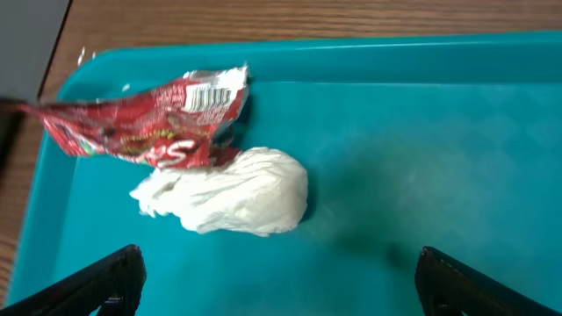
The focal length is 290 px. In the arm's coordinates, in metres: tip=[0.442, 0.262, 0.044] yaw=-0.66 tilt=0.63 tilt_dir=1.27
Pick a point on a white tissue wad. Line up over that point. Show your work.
White tissue wad: pixel (241, 197)
Spot straight below the gripper: (303, 242)
Error right in the image ≈ -0.018 m
Error up in the image ≈ 0.022 m
Image right, in the arm's axes = (cos(yaw), sin(yaw)) = (cos(-0.66), sin(-0.66)) = (0.790, -0.613)
Image up, in the arm's axes = (-sin(yaw), cos(yaw)) = (0.613, 0.790)
Move = error right × image right + error up × image up = -0.018 × (0.790, -0.613) + 0.022 × (0.613, 0.790) = (-0.001, 0.028) m
New position = tip + move = (0.442, 0.262) + (-0.001, 0.028) = (0.441, 0.290) m
Distance to move = √((-0.001)² + 0.028²) = 0.028 m
Lined up already (within 0.02 m)? 0.028 ≥ 0.02, so no
